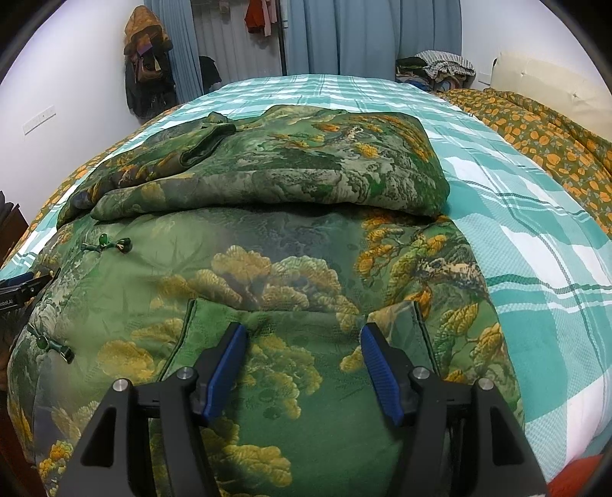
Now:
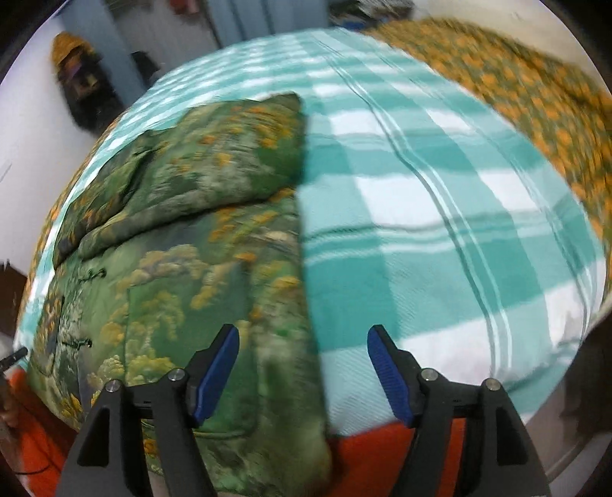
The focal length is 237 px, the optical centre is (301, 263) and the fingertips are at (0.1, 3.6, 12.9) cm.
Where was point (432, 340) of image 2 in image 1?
[581, 400]
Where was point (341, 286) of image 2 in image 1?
[531, 343]
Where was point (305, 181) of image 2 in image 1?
[453, 215]
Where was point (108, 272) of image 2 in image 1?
[137, 247]
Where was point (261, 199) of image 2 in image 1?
[425, 217]
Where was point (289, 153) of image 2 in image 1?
[440, 175]
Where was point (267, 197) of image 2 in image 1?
[434, 216]
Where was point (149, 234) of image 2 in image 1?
[231, 213]
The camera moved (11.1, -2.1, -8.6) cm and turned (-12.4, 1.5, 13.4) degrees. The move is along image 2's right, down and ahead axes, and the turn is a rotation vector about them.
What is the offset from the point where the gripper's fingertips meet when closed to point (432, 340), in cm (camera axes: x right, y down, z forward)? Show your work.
In image 1: (581, 400)
Lens distortion: too large to triangulate
Depth ≈ 14.8 cm
Right of the camera ≈ 9.7 cm
Down from the camera ≈ 5.7 cm
From the fingertips = (right, down, depth) − fingertips = (9.7, 5.7, 14.8) − (0.1, 3.6, 12.9) = (9.6, 2.1, 1.9) cm
Would the fingertips close on that exact spot? no
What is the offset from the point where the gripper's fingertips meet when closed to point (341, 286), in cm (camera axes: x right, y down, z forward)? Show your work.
In image 1: (531, 343)
Lens distortion: too large to triangulate
Depth ≈ 17.9 cm
Right of the camera = (x − centre x) × depth / focal length = (341 − 301) × 17.9 / 237 = 3.0 cm
Down from the camera = (y − centre y) × depth / focal length = (286 − 263) × 17.9 / 237 = 1.7 cm
From the fingertips = (right, down, depth) − fingertips = (3.0, 1.7, 17.9) − (0.1, 3.6, 12.9) = (2.9, -1.9, 5.0) cm
Would the fingertips close on that exact spot? no
